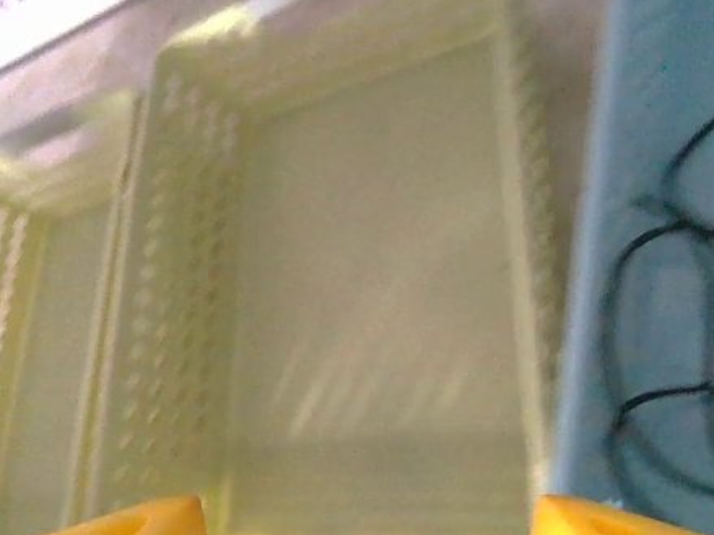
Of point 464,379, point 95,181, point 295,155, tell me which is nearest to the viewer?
point 464,379

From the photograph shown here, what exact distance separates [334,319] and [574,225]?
0.437ft

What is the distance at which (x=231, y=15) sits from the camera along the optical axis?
351 millimetres

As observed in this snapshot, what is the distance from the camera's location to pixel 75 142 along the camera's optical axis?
16.68 inches

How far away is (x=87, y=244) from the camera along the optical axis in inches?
19.25

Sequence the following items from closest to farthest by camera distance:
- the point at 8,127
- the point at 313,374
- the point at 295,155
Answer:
the point at 313,374 → the point at 295,155 → the point at 8,127

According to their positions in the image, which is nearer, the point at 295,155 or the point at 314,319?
the point at 314,319

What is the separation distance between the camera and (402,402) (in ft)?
1.01

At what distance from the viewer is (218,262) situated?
14.99 inches

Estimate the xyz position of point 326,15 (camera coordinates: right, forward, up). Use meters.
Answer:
(-0.016, 0.343, 0.134)

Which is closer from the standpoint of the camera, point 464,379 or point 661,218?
point 661,218

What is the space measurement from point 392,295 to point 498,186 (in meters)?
0.08

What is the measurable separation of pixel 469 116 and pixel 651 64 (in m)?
0.10

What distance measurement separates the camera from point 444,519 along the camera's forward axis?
0.28 metres

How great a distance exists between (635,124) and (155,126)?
0.25 meters

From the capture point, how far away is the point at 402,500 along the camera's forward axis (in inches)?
11.55

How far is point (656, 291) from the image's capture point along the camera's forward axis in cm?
26.2

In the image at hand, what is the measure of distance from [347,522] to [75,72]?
0.49 metres

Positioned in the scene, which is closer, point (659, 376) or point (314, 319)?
point (659, 376)

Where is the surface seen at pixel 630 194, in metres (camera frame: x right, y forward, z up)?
(0.101, 0.235, 0.027)

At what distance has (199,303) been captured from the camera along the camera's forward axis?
36.3cm

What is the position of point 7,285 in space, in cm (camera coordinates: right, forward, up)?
(-26.9, 49.1, -1.4)

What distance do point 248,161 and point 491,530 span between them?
26.4 cm
